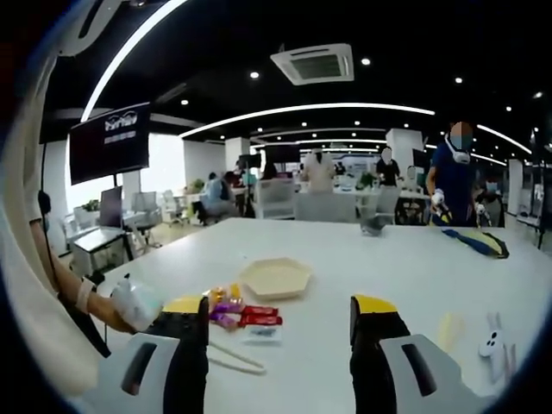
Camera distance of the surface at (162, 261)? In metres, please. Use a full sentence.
In this image, the depth of the surface at (162, 261) is roughly 0.64 m.
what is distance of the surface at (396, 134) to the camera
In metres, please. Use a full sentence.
The camera sees the surface at (396, 134) at a depth of 4.52 m.
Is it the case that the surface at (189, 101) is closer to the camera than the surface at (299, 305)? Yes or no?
no
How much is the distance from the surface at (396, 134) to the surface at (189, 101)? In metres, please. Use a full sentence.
The surface at (396, 134) and the surface at (189, 101) are 5.89 m apart.
